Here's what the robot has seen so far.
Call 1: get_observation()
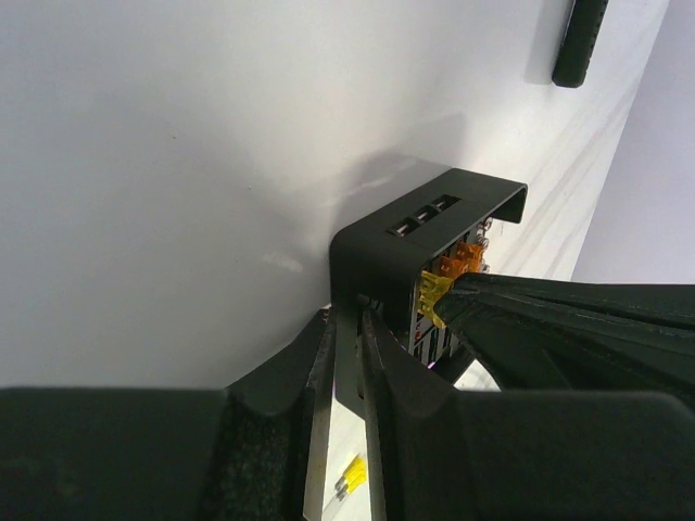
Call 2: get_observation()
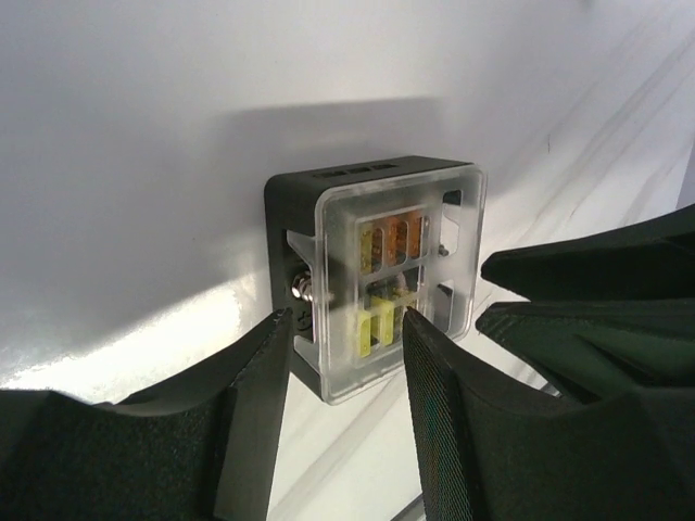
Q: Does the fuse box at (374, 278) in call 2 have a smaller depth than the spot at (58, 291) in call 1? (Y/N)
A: N
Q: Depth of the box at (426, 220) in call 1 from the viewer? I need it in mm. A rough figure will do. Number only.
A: 153
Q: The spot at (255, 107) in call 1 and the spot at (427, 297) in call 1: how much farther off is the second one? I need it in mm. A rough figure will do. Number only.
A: 46
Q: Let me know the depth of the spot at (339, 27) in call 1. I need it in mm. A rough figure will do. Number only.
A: 112
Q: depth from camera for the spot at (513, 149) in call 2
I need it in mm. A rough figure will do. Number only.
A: 259
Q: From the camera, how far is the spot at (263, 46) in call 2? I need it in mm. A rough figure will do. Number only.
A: 144
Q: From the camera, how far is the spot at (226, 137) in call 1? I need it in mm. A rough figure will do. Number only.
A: 98
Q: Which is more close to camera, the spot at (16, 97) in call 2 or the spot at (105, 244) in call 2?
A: spot at (16, 97) in call 2
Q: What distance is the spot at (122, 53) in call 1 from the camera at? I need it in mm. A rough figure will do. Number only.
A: 76
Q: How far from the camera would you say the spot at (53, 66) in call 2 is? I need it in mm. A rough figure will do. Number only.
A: 111
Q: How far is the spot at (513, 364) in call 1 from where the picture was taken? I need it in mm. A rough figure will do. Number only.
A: 126
